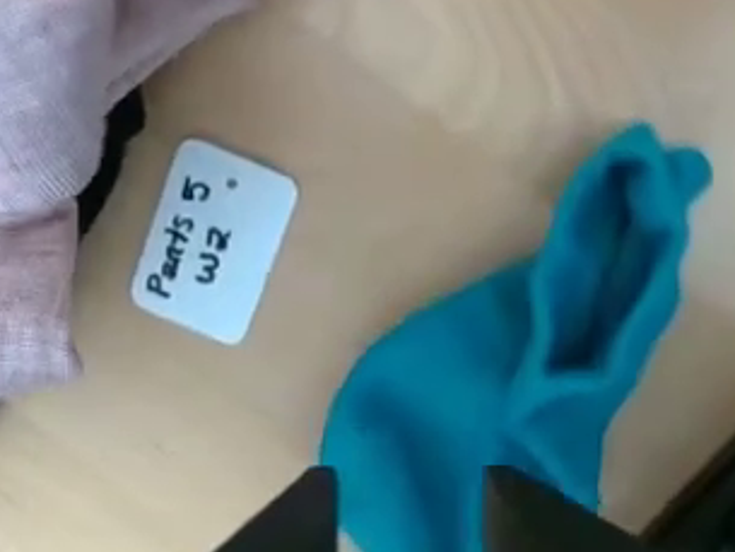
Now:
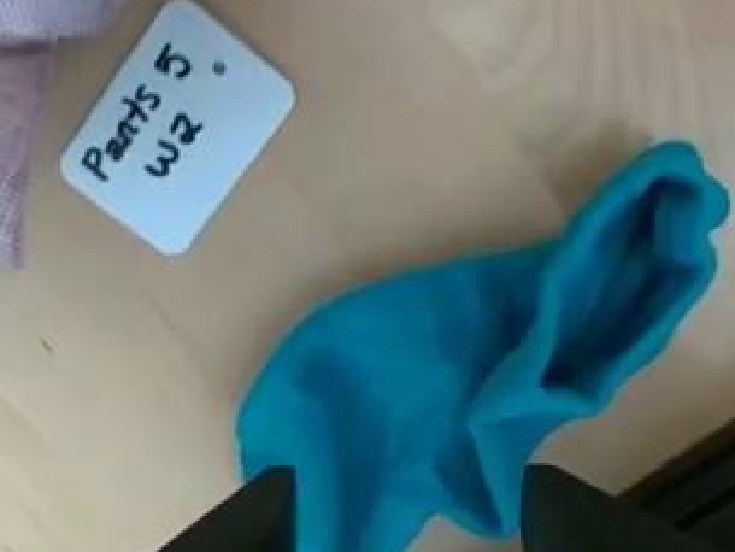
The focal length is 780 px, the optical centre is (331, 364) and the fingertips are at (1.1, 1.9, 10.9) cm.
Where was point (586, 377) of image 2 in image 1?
[597, 354]
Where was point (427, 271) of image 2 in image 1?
[448, 299]
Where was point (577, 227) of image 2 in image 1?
[554, 226]
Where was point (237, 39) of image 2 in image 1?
[240, 157]
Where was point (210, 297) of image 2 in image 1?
[274, 370]
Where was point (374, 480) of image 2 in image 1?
[452, 496]
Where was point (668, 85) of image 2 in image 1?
[623, 79]
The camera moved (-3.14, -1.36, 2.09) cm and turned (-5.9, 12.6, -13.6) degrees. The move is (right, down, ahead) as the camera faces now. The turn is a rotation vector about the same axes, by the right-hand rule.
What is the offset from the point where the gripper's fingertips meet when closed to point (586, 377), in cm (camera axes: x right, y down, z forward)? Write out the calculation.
Same point in image 1: (597, 354)
Lens distortion: small
With the camera's turn undone = (597, 354) rotated by (5.9, -12.6, 13.6) degrees = (422, 317)
Disparity in x = 422 − 586 = -164 px
Pixels from centre = 422 − 331 = 91 px
Depth = (focal length × move right − pixels from centre × move ahead) / disparity = (780 × (-3.14) − 91 × 2.09) / (-164) = (-2449.2 − 190.19) / (-164) = -2639.39 / (-164) = 16.1 cm
Right of the camera = (x − centre x) × depth / focal length = (586 − 331) × 16.1 / 780 = 5.3 cm
Down from the camera = (y − centre y) × depth / focal length = (377 − 364) × 16.1 / 780 = 0.3 cm
From the fingertips = (right, down, depth) − fingertips = (5.3, 0.3, 16.1) − (1.1, 1.9, 10.9) = (4.2, -1.6, 5.2) cm
Between the fingers? no
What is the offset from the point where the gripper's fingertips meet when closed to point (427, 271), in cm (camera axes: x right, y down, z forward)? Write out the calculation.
Same point in image 1: (448, 299)
Lens distortion: small
With the camera's turn undone = (448, 299) rotated by (5.9, -12.6, 13.6) degrees = (299, 228)
Disparity in x = 299 − 427 = -128 px
Pixels from centre = 299 − 331 = -32 px
Depth = (focal length × move right − pixels from centre × move ahead) / disparity = (780 × (-3.14) − (-32) × 2.09) / (-128) = (-2449.2 − (-66.88)) / (-128) = -2382.32 / (-128) = 18.6 cm
Right of the camera = (x − centre x) × depth / focal length = (427 − 331) × 18.6 / 780 = 2.3 cm
Down from the camera = (y − centre y) × depth / focal length = (271 − 364) × 18.6 / 780 = -2.2 cm
From the fingertips = (right, down, depth) − fingertips = (2.3, -2.2, 18.6) − (1.1, 1.9, 10.9) = (1.2, -4.1, 7.7) cm
Between the fingers? no
